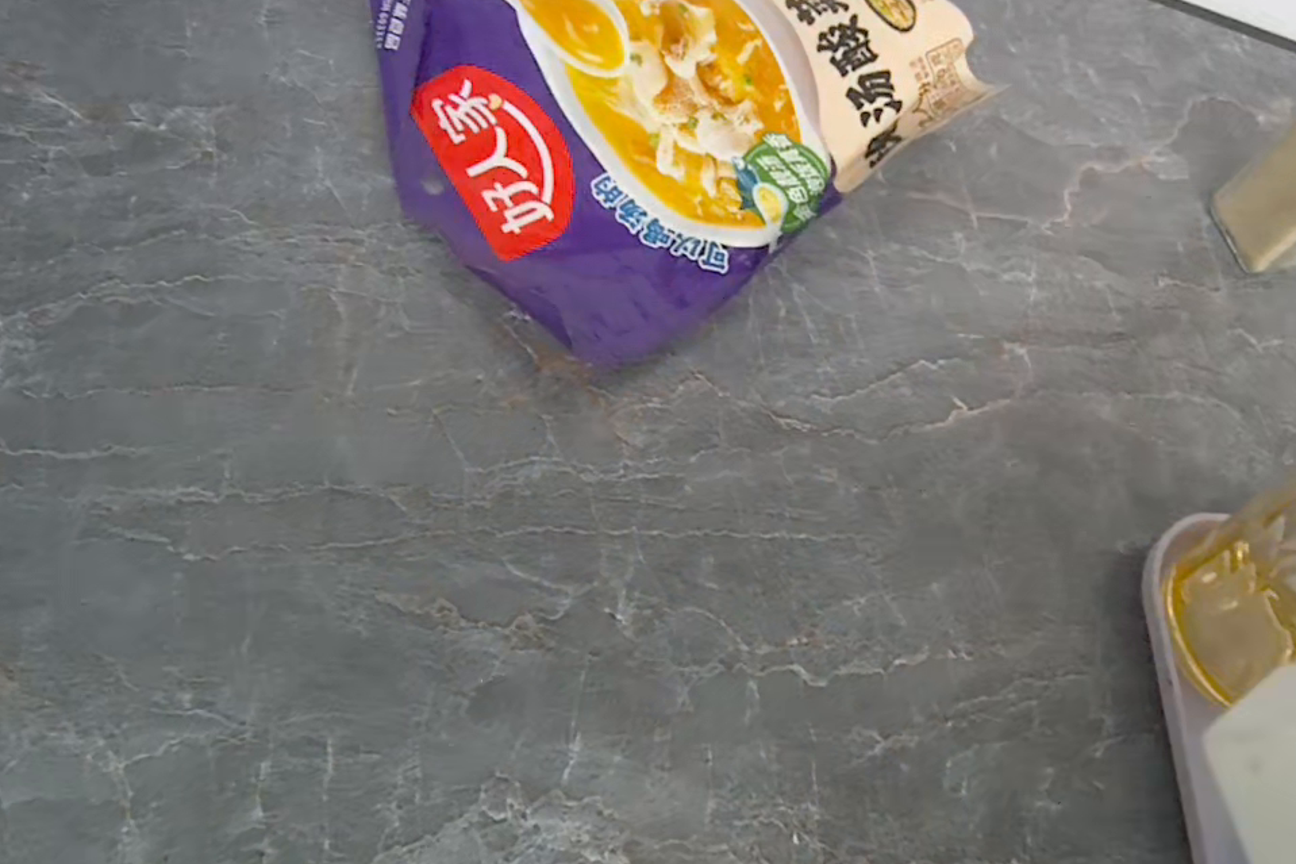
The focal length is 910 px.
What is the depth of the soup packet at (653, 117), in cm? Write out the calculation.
Physical size ≈ 23.3 cm
Opposite edges: (397, 181), (971, 38)
Size in pixels = sqrt((971 - 397)^2 + (181 - 38)^2) = 592 px
Distance = focal length * physical size / size in pixels = 910 * 23.3 / 592 = 35.8 cm
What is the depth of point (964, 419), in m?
0.34
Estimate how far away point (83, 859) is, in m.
0.21
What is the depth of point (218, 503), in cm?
25.4
